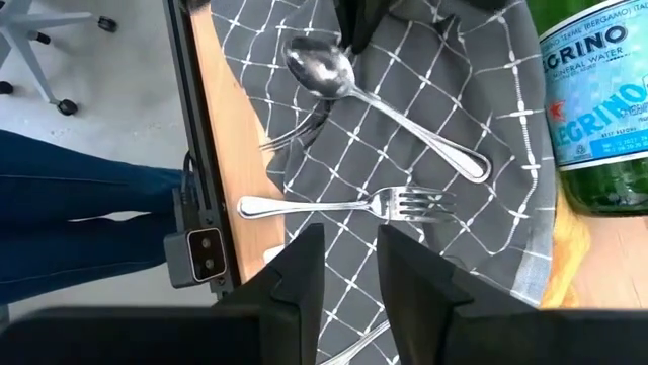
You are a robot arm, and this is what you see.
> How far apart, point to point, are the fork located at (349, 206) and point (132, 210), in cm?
I'd say 72.4 cm.
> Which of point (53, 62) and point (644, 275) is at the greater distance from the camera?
Point (53, 62).
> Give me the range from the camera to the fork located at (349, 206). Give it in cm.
Approximately 27.0 cm.
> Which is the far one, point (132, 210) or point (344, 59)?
Point (132, 210), by depth.
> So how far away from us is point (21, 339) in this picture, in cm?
3.4 cm from the camera.
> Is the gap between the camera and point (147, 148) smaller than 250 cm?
yes
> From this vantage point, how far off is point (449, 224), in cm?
That's 25.4 cm.
